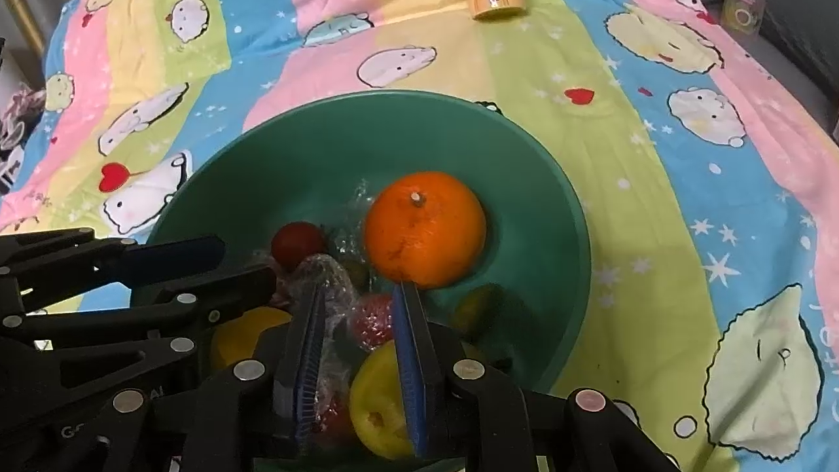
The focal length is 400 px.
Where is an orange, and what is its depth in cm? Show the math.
Pixel: (427, 224)
Edge pixels: (367, 214), (484, 243)
Apparent size = √((484 − 367)² + (243 − 214)²) = 121 px
Actual size ≈ 6.2 cm
Distance from the camera = focal length × actual size ÷ apparent size = 400 × 6.2 ÷ 121 = 20.5 cm
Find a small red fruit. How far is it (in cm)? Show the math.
Pixel: (296, 242)
Edge pixels: (273, 258), (319, 229)
Apparent size = √((319 − 273)² + (258 − 229)²) = 54 px
Actual size ≈ 3.3 cm
Distance from the camera = focal length × actual size ÷ apparent size = 400 × 3.3 ÷ 54 = 24.4 cm
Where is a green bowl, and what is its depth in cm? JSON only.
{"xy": [303, 165], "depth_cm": 25.1}
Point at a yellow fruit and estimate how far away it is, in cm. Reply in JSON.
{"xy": [375, 401], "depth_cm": 13.9}
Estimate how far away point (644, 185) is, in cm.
22.6
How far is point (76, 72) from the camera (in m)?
0.61
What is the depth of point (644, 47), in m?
0.34
